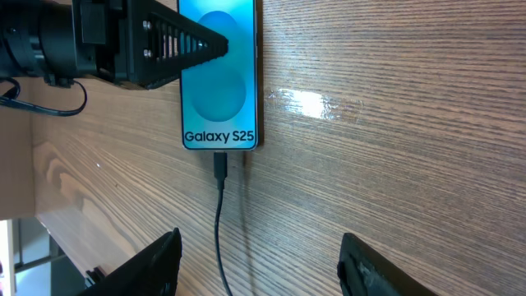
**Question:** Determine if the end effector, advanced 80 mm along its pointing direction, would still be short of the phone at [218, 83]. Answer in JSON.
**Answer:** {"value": true}

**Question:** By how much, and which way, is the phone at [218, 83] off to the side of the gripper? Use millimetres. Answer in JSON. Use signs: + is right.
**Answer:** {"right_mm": -38}

